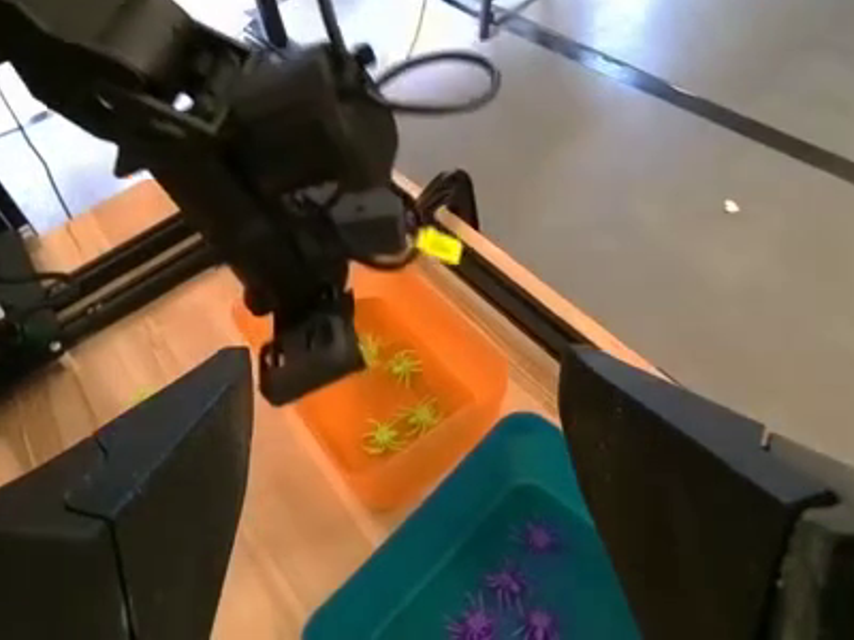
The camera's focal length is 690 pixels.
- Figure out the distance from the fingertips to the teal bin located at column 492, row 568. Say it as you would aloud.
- Thirty-five centimetres
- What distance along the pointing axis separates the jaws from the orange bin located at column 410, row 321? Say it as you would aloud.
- Forty-one centimetres
